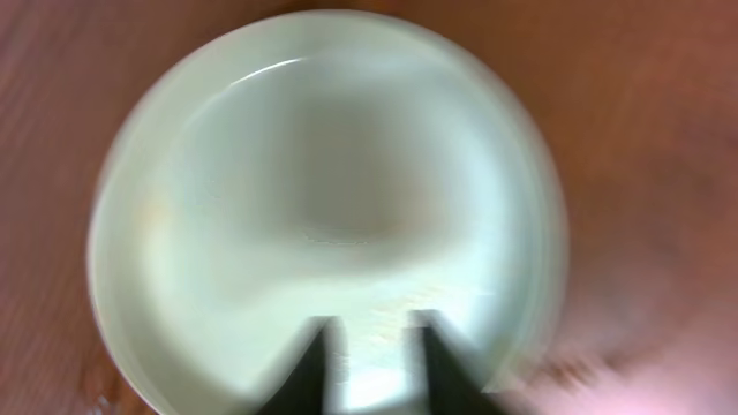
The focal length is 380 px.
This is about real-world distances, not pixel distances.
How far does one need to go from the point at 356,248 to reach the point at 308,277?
0.101 feet

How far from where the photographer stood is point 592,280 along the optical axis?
168 mm

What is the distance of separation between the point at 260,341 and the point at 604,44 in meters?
0.225

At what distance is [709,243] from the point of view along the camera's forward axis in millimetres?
157

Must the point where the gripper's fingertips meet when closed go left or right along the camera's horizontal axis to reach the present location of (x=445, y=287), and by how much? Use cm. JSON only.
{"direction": "right", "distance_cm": 4.0}

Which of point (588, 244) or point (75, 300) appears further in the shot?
point (75, 300)

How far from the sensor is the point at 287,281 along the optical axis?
202mm

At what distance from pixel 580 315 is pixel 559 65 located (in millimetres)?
116

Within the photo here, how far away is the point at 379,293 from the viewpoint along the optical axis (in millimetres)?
189

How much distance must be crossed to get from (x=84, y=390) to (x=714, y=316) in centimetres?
35.1

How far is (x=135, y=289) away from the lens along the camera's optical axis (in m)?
0.217

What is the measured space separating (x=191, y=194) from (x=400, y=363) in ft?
0.492

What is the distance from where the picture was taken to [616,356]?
165 millimetres

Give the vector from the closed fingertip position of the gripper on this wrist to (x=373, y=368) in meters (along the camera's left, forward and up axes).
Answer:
(-0.004, 0.093, -0.047)

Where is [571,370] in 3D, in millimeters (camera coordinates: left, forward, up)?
(-94, 169, -75)

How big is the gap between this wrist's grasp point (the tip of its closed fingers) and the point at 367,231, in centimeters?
10.0

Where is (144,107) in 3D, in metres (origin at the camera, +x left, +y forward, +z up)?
(0.136, 0.229, 0.061)

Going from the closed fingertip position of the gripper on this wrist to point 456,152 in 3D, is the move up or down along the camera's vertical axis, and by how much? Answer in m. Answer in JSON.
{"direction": "up", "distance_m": 0.061}

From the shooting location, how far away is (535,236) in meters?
0.173

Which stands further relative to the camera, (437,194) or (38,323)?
(38,323)

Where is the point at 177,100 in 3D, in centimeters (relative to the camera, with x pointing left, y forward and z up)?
(10.9, 21.5, 6.1)

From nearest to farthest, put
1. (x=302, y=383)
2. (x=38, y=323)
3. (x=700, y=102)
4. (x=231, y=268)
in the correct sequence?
(x=302, y=383)
(x=700, y=102)
(x=231, y=268)
(x=38, y=323)

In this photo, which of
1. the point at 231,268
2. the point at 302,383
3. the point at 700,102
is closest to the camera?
the point at 302,383

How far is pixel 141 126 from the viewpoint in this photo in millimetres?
220

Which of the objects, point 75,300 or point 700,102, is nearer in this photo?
point 700,102

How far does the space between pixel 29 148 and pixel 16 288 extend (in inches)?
3.97

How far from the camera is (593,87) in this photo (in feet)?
0.555
